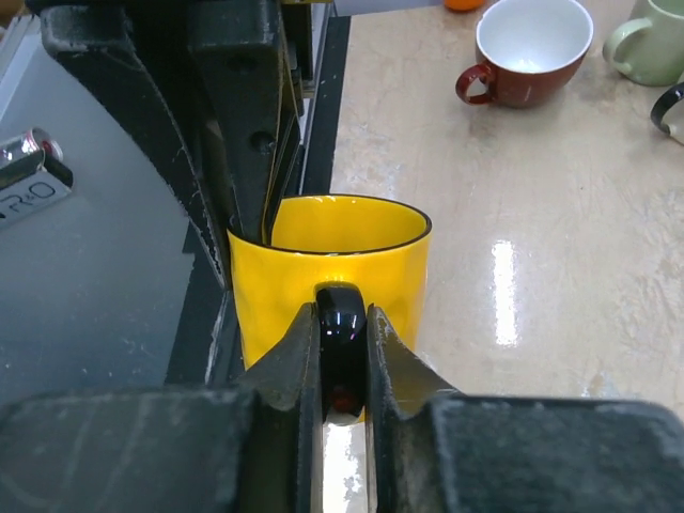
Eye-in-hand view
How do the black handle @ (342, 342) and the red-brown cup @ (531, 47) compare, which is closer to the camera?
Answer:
The black handle
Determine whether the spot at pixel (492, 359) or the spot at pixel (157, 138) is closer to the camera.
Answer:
The spot at pixel (157, 138)
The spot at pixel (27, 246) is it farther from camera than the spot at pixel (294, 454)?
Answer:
Yes
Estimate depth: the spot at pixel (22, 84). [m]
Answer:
0.678 meters
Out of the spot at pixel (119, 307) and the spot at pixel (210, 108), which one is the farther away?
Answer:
The spot at pixel (119, 307)
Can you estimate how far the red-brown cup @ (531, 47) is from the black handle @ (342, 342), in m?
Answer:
0.479 meters
